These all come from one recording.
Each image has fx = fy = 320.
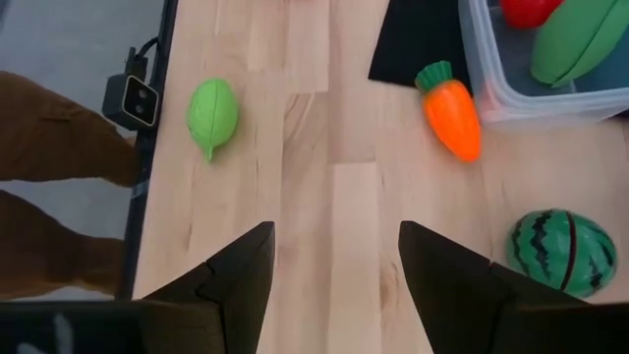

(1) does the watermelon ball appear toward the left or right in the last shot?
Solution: right
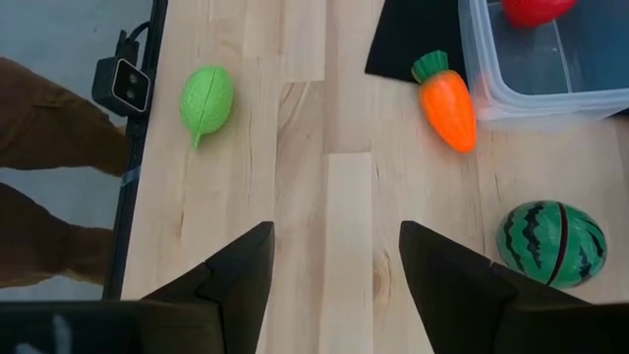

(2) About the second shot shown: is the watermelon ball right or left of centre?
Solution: right
